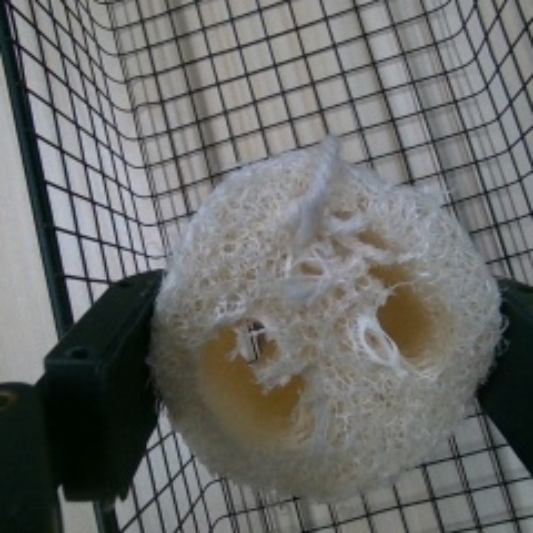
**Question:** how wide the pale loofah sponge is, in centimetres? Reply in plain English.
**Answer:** Something like 4.9 cm.

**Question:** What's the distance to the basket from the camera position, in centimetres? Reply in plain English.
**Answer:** The depth is 19.0 cm.

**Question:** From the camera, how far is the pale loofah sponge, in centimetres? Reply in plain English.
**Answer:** About 6.9 cm.

